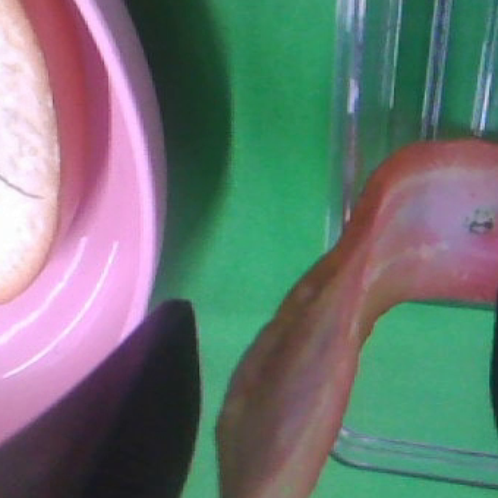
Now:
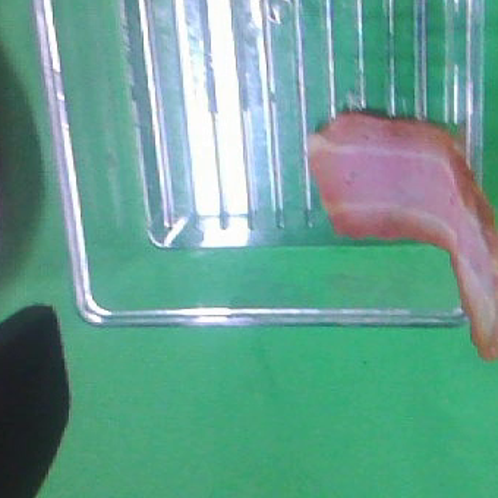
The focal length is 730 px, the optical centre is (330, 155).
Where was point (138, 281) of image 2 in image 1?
hidden
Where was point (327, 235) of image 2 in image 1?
out of view
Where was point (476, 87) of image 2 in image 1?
out of view
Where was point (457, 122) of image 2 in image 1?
out of view
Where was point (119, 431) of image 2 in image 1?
out of view
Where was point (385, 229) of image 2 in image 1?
out of view
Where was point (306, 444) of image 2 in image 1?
out of view
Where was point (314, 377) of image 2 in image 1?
out of view
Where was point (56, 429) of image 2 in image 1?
on the gripper
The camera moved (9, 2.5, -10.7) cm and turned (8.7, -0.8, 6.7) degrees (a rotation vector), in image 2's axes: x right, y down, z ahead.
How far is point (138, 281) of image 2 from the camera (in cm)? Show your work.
In image 1: hidden, so can't triangulate
Depth by eye ≈ 29.6 cm
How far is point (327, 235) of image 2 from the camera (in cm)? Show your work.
In image 1: out of view, so can't triangulate
Depth by eye ≈ 27.7 cm
